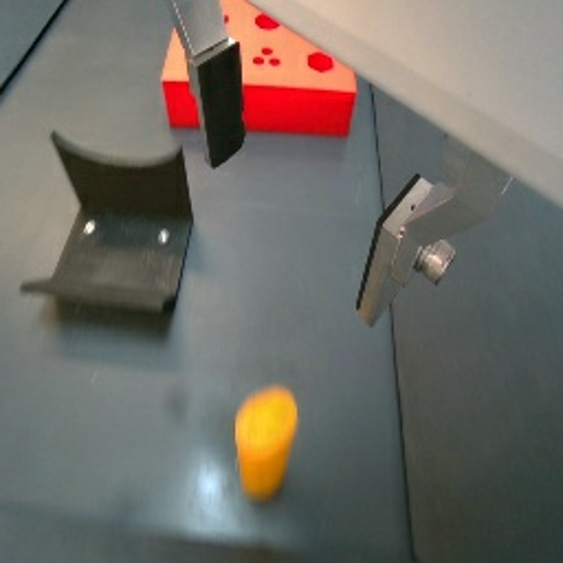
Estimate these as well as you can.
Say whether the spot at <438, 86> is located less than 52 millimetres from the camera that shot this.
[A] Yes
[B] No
[B] No
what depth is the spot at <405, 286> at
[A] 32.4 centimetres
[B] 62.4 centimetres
[A] 32.4 centimetres
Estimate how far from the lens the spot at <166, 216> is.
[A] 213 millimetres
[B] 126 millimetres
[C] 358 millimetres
[C] 358 millimetres
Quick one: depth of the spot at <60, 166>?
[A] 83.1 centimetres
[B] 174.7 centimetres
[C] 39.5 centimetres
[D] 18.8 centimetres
[C] 39.5 centimetres
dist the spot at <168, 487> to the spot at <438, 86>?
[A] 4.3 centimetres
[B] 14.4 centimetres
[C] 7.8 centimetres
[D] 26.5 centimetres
[D] 26.5 centimetres
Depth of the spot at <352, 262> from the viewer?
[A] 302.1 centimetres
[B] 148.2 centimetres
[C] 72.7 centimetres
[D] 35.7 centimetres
[D] 35.7 centimetres
